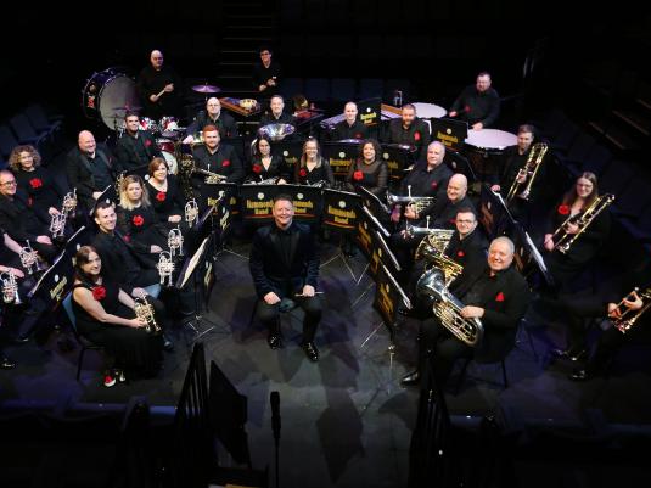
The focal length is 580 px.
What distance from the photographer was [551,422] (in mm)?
4261

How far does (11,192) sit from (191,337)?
2.67 meters

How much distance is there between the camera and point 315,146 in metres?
7.33

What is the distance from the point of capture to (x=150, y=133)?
320 inches

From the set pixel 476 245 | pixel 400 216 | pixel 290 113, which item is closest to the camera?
pixel 476 245

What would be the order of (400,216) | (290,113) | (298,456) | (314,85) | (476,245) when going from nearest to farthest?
1. (298,456)
2. (476,245)
3. (400,216)
4. (290,113)
5. (314,85)

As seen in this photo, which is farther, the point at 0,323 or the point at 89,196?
the point at 89,196

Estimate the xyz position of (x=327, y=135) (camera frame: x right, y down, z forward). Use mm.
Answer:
(35, -1684, 8964)

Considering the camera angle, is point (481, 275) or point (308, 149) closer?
point (481, 275)

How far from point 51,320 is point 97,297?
947 millimetres

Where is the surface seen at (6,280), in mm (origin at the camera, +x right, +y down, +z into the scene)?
(-3000, 344, 5293)

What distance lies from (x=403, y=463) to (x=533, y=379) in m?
1.69

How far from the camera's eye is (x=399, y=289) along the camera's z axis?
474cm

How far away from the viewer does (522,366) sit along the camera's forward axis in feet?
18.8

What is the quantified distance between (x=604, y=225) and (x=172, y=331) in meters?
4.71

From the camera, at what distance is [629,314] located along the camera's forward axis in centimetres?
525

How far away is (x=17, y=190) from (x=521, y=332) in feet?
19.4

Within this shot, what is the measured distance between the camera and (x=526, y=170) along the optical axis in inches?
298

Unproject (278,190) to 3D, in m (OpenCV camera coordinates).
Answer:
(-0.56, -0.63, 6.71)

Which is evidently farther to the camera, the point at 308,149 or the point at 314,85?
the point at 314,85

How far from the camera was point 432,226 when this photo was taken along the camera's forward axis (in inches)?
261

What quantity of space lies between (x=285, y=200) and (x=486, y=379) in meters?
2.58

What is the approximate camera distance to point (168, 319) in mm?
6242
